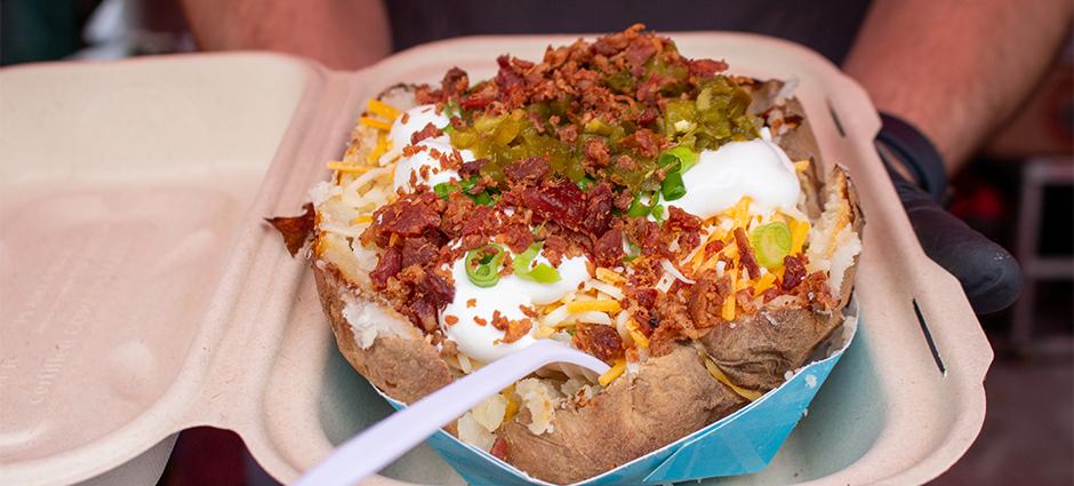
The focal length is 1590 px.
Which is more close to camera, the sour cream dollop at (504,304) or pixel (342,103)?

sour cream dollop at (504,304)

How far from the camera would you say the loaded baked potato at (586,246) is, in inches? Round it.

16

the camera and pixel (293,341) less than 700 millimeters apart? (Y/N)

Y

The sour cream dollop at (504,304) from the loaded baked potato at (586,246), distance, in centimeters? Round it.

3

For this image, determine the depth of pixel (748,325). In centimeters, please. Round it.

40

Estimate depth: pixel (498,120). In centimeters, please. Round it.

45

